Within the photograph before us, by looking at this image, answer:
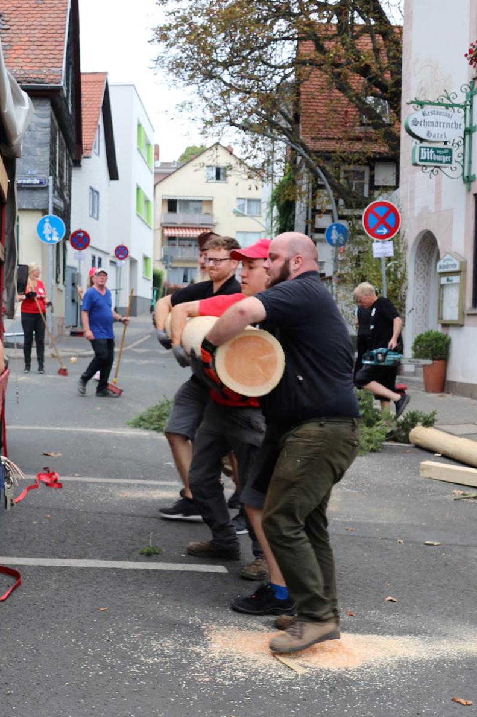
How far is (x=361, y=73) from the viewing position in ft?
77.1

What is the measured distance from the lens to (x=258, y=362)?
463 cm

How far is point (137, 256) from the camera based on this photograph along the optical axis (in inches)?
2512

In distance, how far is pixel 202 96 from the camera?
85.2 ft

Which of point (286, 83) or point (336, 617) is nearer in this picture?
point (336, 617)

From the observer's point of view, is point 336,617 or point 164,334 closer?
point 336,617

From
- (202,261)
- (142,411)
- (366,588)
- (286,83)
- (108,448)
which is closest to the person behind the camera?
(366,588)

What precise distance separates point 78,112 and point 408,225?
76.0ft

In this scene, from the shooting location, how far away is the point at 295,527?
14.7ft

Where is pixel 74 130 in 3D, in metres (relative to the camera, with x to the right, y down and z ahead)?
(-6.36, -8.80, 40.14)

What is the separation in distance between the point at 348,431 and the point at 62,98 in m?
29.0

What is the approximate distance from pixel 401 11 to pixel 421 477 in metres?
16.3

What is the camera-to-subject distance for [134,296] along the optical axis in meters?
58.5

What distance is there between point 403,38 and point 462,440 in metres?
10.9

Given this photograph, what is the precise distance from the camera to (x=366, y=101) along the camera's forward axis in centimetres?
2537

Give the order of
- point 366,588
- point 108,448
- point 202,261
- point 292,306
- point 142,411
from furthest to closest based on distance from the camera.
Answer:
point 142,411, point 108,448, point 202,261, point 366,588, point 292,306

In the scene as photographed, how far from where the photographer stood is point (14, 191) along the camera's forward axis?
8336mm

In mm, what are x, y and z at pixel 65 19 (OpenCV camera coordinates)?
(-5166, -10069, 31060)

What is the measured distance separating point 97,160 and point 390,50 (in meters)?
24.3

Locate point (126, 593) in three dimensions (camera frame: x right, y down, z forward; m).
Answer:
(-0.59, 1.24, 5.37)

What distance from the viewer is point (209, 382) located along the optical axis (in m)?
5.25

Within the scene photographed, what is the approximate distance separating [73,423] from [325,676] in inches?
332
